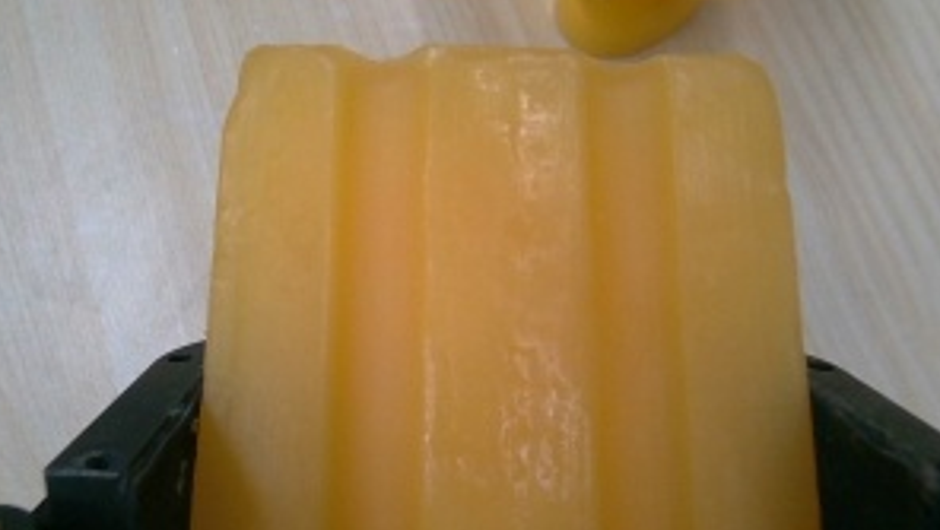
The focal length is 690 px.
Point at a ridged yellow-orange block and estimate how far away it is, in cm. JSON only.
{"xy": [506, 483], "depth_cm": 7.3}
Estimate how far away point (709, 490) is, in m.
0.073
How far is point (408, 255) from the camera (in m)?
0.078
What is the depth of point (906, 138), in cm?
17.6
